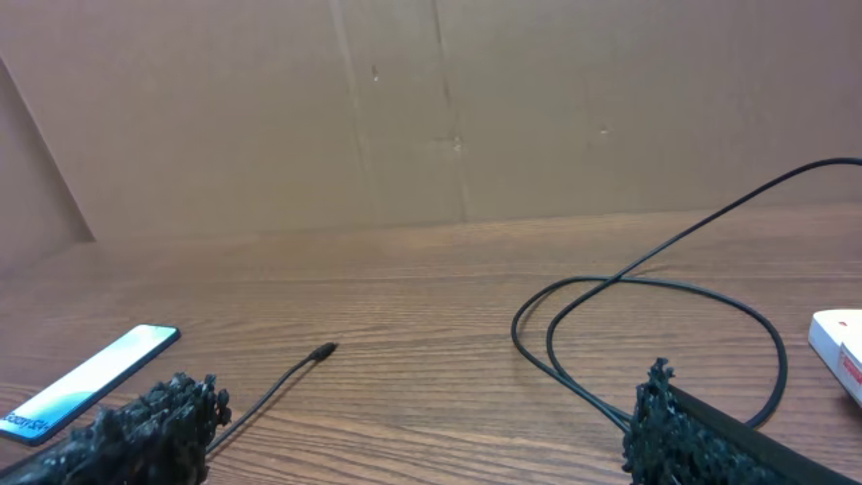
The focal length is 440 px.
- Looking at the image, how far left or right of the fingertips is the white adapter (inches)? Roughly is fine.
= right by 11
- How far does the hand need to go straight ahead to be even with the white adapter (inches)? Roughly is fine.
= 7
